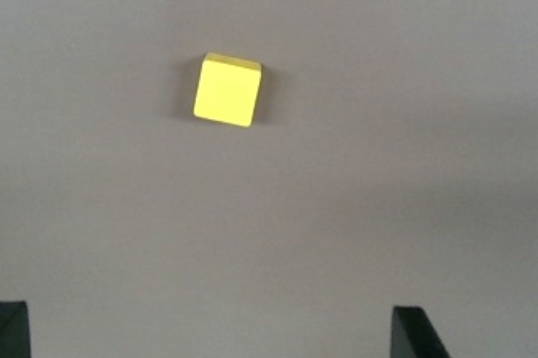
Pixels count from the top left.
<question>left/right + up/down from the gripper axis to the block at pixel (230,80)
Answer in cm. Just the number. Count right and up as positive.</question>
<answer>-0.8, 3.3</answer>
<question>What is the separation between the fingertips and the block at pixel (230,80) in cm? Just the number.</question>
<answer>36.3</answer>
